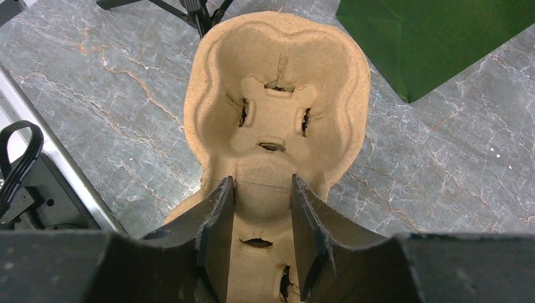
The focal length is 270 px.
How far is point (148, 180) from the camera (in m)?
0.240
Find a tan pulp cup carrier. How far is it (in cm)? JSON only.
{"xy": [276, 106], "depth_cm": 20.0}
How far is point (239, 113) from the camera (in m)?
0.196
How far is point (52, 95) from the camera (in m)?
0.252
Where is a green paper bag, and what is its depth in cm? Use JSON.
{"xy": [422, 38], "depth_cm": 18.8}
